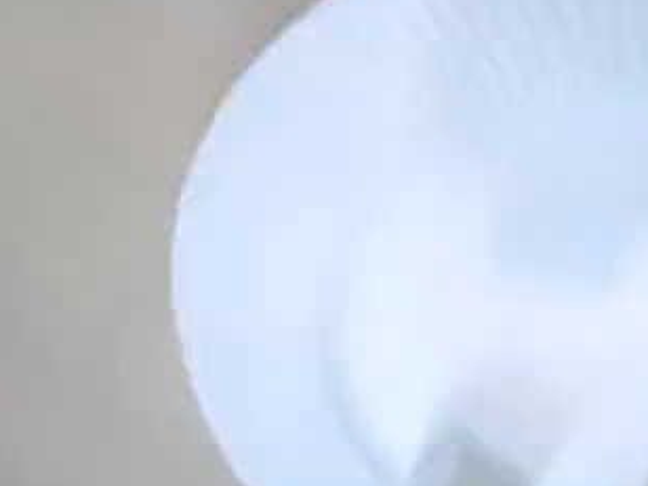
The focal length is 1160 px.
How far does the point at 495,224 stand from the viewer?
0.612ft

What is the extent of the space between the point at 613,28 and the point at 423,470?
99mm

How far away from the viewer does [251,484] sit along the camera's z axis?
0.244m

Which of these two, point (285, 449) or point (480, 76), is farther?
point (285, 449)

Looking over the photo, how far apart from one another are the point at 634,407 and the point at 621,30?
0.236 feet

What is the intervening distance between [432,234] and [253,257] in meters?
0.034

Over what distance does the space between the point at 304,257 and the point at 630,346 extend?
58 mm

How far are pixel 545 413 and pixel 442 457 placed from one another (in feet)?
0.077

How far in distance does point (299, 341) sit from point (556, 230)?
5.7 cm

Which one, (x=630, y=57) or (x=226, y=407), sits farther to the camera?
(x=226, y=407)

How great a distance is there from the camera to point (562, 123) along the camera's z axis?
0.558 feet

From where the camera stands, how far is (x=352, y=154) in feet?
0.612

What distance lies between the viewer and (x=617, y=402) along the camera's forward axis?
0.197 meters

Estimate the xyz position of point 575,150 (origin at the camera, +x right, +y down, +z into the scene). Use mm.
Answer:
(38, -14, 173)

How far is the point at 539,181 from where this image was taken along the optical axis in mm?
178

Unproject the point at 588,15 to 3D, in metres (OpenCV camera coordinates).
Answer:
(0.037, -0.032, 0.157)

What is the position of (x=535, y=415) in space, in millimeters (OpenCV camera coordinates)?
(38, 31, 206)

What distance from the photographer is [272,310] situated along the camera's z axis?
212 mm

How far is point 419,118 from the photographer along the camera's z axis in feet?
0.583

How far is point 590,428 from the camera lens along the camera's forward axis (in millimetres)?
202
